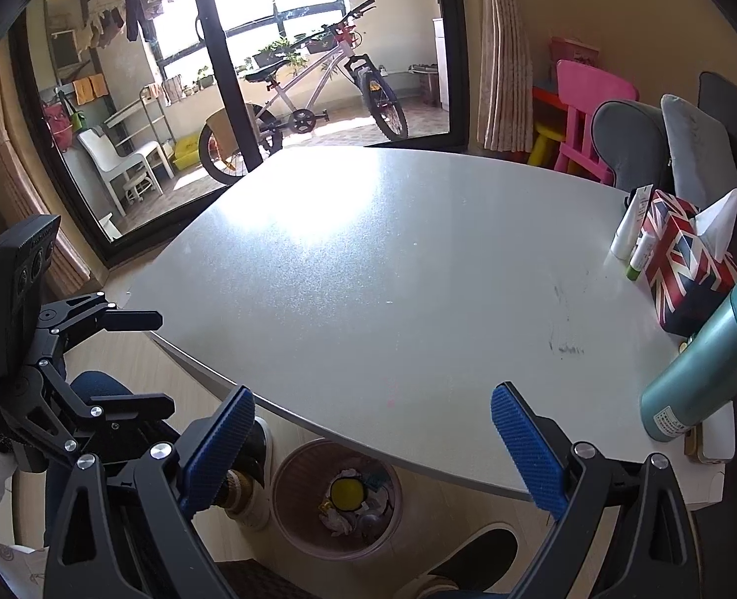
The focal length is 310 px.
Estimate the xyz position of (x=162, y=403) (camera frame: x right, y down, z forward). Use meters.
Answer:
(-0.117, 0.058, 0.136)

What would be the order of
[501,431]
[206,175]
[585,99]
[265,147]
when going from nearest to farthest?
[501,431] < [585,99] < [265,147] < [206,175]

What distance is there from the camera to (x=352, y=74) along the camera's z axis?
4.552 feet

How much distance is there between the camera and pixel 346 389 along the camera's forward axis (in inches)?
10.13

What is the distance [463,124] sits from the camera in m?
1.389

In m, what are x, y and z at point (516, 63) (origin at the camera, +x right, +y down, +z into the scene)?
(0.625, -1.012, 0.893)

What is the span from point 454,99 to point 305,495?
1.722 meters

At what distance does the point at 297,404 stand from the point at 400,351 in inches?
4.11

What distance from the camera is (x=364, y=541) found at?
18.44 inches

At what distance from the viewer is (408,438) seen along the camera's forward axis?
0.723 ft

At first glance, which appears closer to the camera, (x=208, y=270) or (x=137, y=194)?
(x=208, y=270)

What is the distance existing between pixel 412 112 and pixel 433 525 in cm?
257.1

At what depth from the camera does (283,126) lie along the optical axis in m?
1.446

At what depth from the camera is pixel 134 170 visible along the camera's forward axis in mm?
1979

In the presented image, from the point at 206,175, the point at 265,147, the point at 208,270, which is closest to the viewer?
the point at 208,270

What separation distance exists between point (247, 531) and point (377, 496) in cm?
32.8

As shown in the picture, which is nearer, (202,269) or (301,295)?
(301,295)

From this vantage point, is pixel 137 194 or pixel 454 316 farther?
pixel 137 194

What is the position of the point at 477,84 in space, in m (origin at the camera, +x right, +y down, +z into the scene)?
(0.526, -1.048, 1.141)

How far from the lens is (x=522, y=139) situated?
45.97 inches

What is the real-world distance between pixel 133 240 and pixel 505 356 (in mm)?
1891

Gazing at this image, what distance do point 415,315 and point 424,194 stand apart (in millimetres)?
235

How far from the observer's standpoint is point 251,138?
1.213 meters
